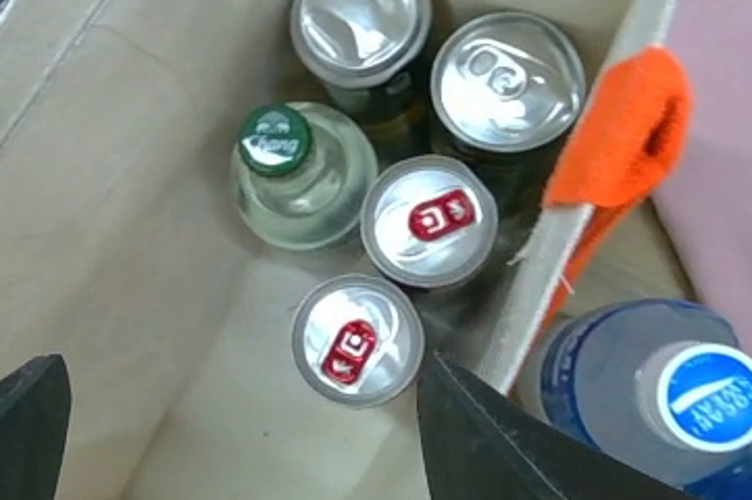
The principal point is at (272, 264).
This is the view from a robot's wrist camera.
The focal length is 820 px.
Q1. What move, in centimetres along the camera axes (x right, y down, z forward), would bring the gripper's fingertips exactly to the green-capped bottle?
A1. (1.8, -5.6, 15.0)

